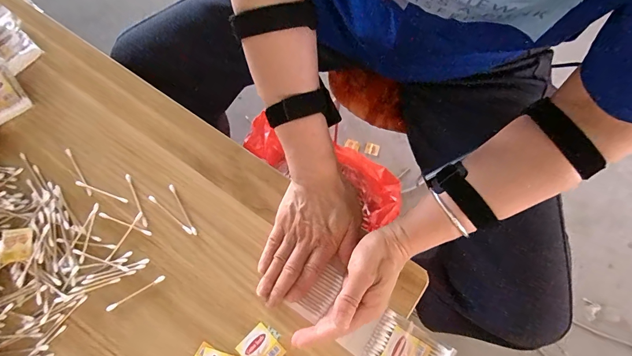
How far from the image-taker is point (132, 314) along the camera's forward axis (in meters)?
0.412

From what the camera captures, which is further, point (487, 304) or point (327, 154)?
point (487, 304)

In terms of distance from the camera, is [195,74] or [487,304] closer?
[487,304]

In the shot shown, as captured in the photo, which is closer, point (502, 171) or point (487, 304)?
point (502, 171)

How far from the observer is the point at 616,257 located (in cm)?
109.9

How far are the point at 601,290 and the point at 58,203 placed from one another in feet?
4.724

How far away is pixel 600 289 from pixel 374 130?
0.884 metres

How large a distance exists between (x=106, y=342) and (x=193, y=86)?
409 mm

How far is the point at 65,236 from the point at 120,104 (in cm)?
19.3

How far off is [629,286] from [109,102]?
1486 mm

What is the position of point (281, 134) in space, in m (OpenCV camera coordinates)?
(-0.038, -0.048, 0.383)

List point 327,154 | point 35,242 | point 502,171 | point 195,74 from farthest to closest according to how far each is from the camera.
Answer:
point 195,74
point 35,242
point 327,154
point 502,171

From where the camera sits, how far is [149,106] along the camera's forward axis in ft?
1.618

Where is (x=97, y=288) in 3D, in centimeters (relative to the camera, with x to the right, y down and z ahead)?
(-26.9, 13.6, 42.2)

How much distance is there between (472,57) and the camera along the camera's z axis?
437mm

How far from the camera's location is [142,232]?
438 millimetres

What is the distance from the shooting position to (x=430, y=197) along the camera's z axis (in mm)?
356

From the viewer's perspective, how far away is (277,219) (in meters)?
0.421

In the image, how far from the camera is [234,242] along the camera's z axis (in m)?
0.424

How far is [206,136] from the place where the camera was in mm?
470

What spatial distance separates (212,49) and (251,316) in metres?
0.434

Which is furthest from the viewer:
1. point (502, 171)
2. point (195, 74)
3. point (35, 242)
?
point (195, 74)

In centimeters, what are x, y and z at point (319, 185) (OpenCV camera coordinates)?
(0.4, 0.8, 38.2)
